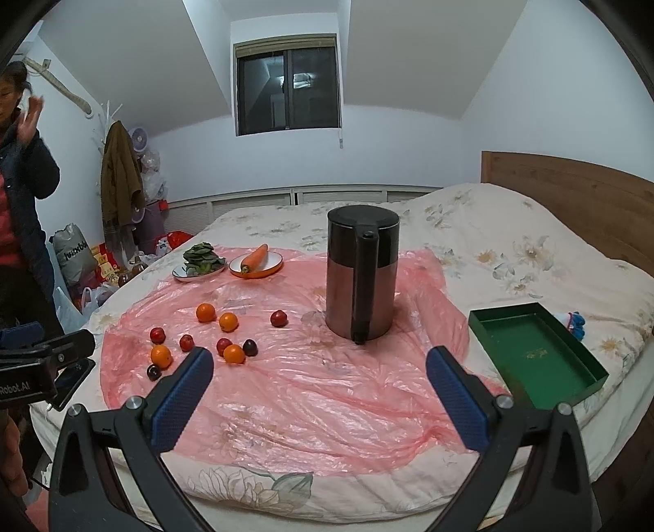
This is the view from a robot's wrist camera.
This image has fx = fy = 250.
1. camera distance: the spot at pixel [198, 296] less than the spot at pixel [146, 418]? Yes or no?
No.
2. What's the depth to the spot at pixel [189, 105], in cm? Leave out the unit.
157.6
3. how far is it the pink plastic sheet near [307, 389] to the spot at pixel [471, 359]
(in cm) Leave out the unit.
29.7
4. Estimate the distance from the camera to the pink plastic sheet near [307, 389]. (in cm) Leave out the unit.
33.7
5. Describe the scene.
A bed with a wooden headboard has a pink plastic sheet spread on it, holding small round fruits or vegetables, two plates and a dark kettle-like jug. A green tray lies to the right, and black gripper jaws with blue pads reach in from the bottom. A person stands at the left edge near some bags, and there is a window in the back wall.
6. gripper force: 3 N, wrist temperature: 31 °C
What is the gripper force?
The gripper force is 3 N.
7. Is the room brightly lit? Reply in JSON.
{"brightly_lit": true}
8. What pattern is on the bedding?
The bedding has a floral pattern with leaves.
